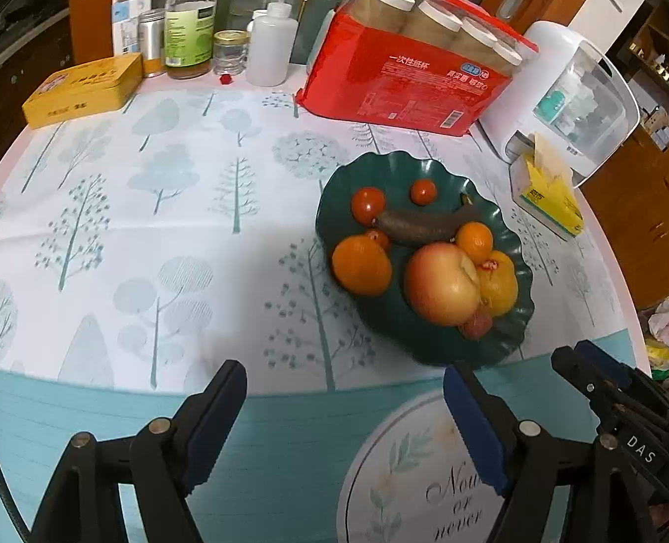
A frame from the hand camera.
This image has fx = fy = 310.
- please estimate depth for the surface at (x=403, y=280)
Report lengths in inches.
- 10.3in
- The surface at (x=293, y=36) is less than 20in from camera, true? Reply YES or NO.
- YES
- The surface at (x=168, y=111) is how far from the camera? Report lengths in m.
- 0.302m
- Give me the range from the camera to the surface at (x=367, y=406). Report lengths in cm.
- 20.6cm
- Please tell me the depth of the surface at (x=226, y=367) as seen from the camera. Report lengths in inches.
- 4.0in
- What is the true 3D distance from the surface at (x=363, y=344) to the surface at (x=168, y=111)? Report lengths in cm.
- 35.4cm
